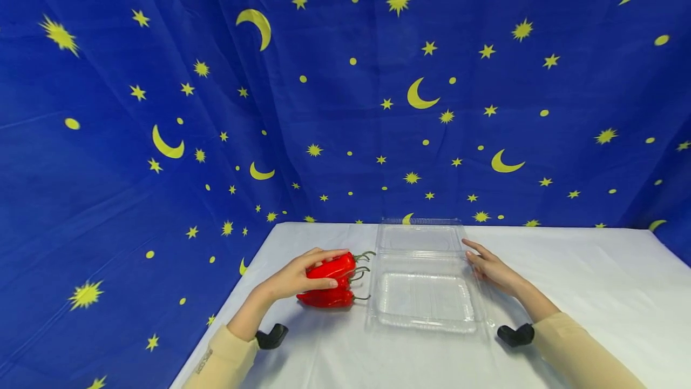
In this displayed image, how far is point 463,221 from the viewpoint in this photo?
2.356ft

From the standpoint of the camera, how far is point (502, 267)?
19.46 inches

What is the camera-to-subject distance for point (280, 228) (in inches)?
32.70

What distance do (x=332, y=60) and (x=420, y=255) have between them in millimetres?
538

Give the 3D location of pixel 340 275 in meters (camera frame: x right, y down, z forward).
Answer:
(-0.013, 0.152, 0.433)

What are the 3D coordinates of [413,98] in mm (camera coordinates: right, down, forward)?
(143, -230, 552)

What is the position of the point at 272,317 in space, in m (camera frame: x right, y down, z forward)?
(-0.163, 0.297, 0.555)

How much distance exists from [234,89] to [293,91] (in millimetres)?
136

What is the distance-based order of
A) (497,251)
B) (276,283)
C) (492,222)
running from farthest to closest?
(492,222) → (497,251) → (276,283)

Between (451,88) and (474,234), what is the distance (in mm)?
405

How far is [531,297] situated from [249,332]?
46.7cm

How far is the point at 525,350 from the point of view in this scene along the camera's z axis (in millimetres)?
444

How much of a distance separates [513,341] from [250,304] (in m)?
0.436

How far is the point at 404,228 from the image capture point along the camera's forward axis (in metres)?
0.743

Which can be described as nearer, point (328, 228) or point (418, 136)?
point (418, 136)

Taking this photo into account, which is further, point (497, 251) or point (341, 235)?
point (341, 235)

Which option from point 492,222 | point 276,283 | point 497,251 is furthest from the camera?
point 492,222

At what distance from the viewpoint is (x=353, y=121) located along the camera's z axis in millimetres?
595

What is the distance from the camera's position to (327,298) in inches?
22.24

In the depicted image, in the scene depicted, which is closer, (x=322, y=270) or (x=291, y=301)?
(x=322, y=270)

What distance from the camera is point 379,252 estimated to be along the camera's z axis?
0.676 m

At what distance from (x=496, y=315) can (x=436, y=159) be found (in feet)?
1.292

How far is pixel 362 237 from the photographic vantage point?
0.739m
